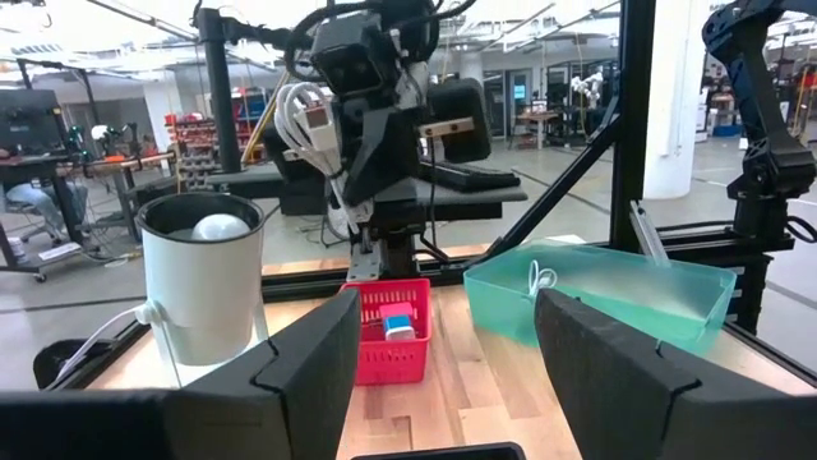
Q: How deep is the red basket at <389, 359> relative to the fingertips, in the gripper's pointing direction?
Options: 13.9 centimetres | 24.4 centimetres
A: 24.4 centimetres
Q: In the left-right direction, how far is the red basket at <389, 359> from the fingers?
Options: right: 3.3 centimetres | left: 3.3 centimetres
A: left: 3.3 centimetres
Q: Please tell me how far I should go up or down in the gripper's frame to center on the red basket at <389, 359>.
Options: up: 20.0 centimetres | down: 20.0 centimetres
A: down: 20.0 centimetres
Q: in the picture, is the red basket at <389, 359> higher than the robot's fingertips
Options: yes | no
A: no
